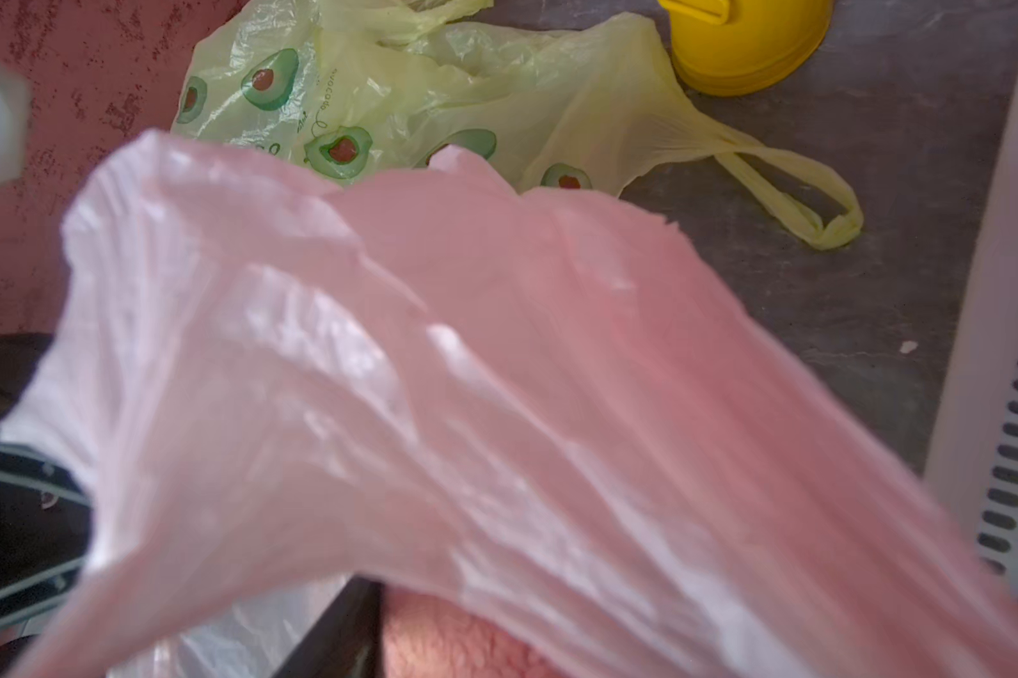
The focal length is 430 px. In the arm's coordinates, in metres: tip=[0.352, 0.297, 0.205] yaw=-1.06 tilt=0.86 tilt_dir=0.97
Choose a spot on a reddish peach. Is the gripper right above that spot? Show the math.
Reddish peach: at (478, 674)
Spot straight below the gripper: (503, 591)
Gap right in the image: about 0.006 m (measured in the arm's xy plane; from this camera angle, the point appears left of the landing spot)
Gap up in the image: about -0.008 m
Image right, in the arm's axes = (cos(yaw), sin(yaw)) = (cos(-1.06), sin(-1.06)) = (0.489, -0.872)
Image up, in the arm's axes = (-sin(yaw), cos(yaw)) = (0.872, 0.489)
Move = gap right * image right + gap up * image up = 0.006 * (0.489, -0.872) + (-0.008) * (0.872, 0.489) = (-0.004, -0.009) m
Goal = tip + move = (0.352, 0.297) + (-0.004, -0.009) = (0.348, 0.288) m
Distance to move = sqrt((-0.004)^2 + (-0.009)^2) = 0.010 m
Lined up (within 0.02 m)? 0.010 < 0.02, so yes
